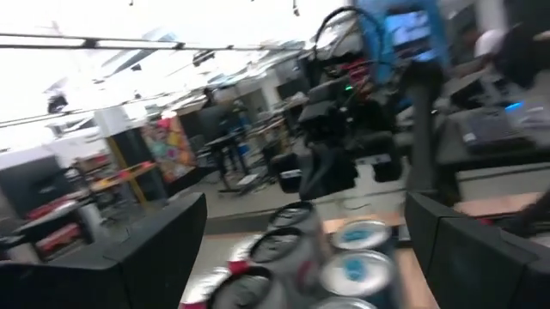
the spot at pixel x=138, y=70 camera depth ... 4.89 meters.
deeper of the spot at pixel x=94, y=83 and the spot at pixel x=381, y=75 ... The spot at pixel x=94, y=83.
distance camera to the spot at pixel x=152, y=27 ... 3.68 meters.
the spot at pixel x=396, y=34 range from camera ... 0.98 meters.
spatial distance the spot at pixel x=238, y=142 to the spot at pixel x=230, y=172 ... 0.76 meters.
the spot at pixel x=230, y=172 depth ... 5.15 meters.
the spot at pixel x=396, y=34 / the spot at pixel x=94, y=83 distance ... 5.00 meters.
viewer distance to the spot at pixel x=238, y=142 ... 4.64 meters.
